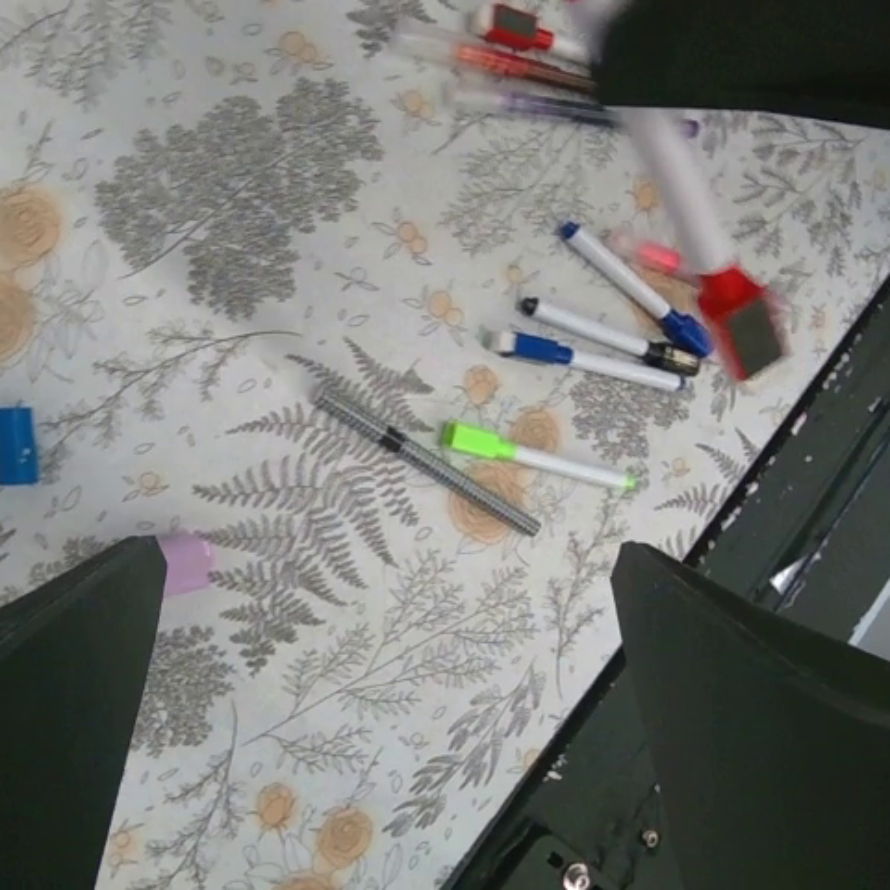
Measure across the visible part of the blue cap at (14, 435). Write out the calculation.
Physical size ≈ 3.1 cm
Edges: (13, 406), (18, 484)
Size in the image = √((18 − 13)² + (484 − 406)²) = 78 px
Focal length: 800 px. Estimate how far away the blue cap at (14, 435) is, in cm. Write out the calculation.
Depth = focal length × physical size / size in the image = 800 × 3.1 / 78 = 31.8 cm
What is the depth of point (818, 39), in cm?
12.0
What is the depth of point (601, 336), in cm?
40.2
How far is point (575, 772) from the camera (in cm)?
42.0
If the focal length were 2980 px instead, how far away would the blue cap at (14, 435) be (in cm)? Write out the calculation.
Depth = focal length × physical size / size in the image = 2980 × 3.1 / 78 = 118.4 cm
